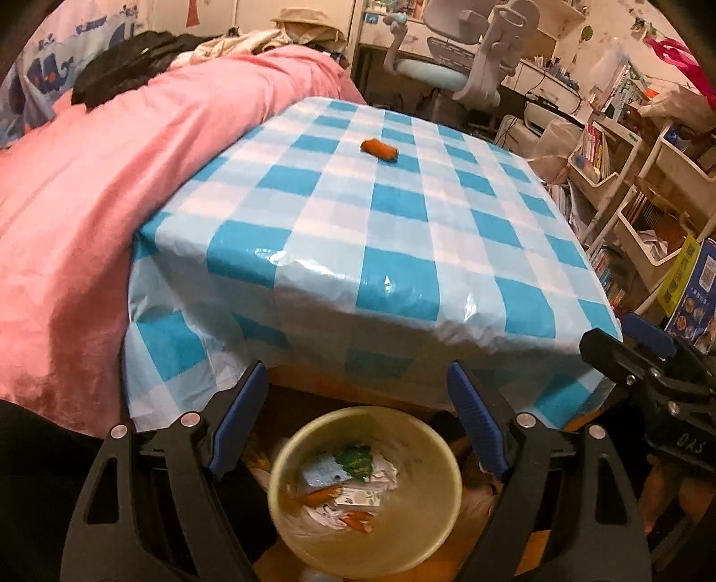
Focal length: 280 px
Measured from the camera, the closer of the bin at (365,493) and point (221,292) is point (221,292).
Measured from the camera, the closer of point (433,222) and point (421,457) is point (433,222).
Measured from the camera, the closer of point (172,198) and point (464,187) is point (172,198).
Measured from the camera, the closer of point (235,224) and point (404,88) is point (235,224).
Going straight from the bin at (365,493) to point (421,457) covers 14.0 cm.
